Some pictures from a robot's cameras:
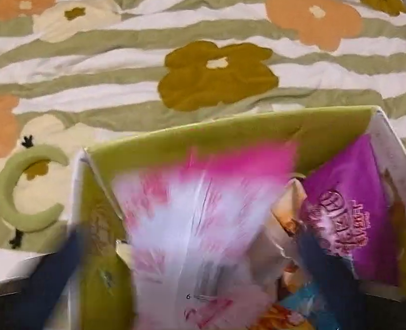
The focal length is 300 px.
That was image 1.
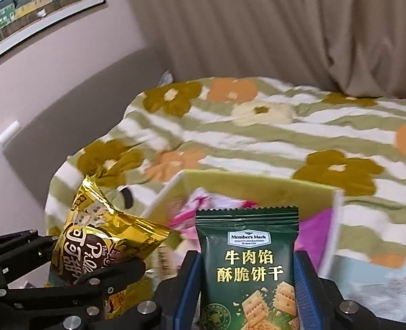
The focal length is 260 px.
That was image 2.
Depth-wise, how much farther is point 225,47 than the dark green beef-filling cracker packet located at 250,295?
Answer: 119.0 cm
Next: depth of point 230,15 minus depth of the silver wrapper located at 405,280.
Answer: 94.1 cm
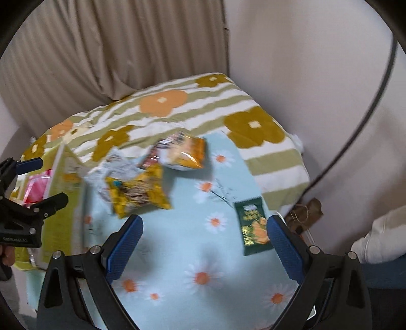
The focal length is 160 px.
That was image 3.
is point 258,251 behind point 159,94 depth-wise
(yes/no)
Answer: no
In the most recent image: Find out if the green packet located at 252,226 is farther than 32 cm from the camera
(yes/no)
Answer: no
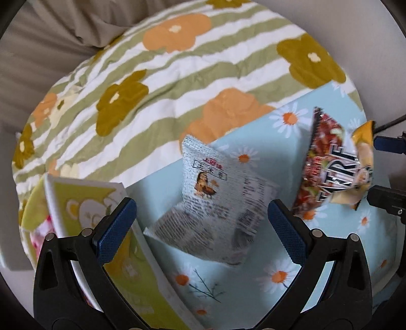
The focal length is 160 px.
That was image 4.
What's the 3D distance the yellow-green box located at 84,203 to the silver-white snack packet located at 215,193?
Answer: 11.9 cm
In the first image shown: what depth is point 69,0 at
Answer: 75.7 cm
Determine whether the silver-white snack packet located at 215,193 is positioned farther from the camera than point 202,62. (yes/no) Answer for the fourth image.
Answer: no
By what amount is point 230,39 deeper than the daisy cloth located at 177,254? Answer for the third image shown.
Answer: 59.9 cm
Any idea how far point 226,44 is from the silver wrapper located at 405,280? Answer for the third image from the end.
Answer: 132.5 cm
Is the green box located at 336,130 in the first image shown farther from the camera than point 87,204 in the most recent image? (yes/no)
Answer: yes
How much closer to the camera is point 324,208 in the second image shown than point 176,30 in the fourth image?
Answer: 17.9 cm
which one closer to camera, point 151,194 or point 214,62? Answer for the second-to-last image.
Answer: point 151,194
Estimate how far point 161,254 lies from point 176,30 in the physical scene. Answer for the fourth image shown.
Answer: 67.7 cm
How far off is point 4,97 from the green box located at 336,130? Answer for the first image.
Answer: 72.5 cm
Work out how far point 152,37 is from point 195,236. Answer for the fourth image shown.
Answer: 67.0 cm
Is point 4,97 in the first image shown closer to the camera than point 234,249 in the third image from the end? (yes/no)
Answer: no
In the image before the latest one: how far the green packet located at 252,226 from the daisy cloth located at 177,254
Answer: 12.7 cm
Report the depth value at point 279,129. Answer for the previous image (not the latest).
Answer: 58.3 cm
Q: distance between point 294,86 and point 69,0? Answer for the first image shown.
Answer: 70.4 cm
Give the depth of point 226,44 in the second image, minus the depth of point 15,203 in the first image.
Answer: 77.3 cm
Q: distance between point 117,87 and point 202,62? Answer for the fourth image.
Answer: 30.4 cm
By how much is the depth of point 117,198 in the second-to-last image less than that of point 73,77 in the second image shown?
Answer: 88.2 cm
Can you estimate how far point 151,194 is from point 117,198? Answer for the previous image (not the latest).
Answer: 7.4 cm
